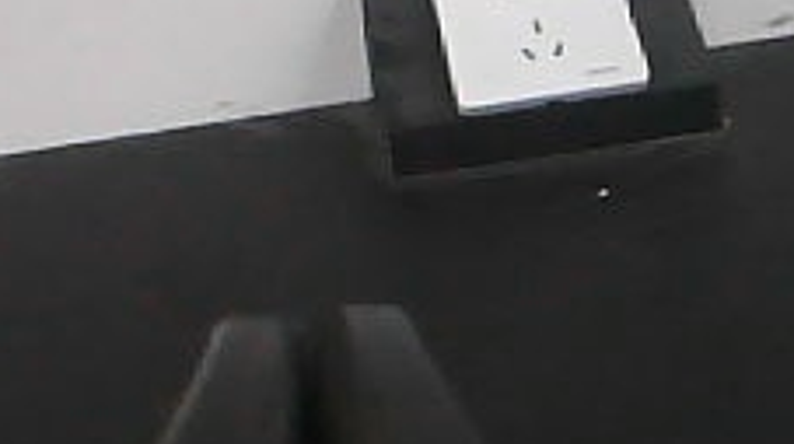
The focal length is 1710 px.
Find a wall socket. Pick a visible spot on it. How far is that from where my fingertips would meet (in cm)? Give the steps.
Where the fingertips would meet: pixel (324, 418), depth ≈ 12.0 cm
Wall socket: pixel (536, 22), depth ≈ 76.7 cm
Ahead = object depth - fingertip depth = 76.7 - 12.0 = 64.7 cm
Right of the fingertips ≈ 9.6 cm
Down from the fingertips ≈ -1.6 cm
Total distance = sqrt(ahead^2 + right^2 + down^2) = sqrt(64.7^2 + 9.6^2 + (-1.6)^2) = 65.4 cm
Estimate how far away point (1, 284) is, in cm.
69.6
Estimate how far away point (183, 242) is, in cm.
71.1
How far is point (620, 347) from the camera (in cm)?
60.0
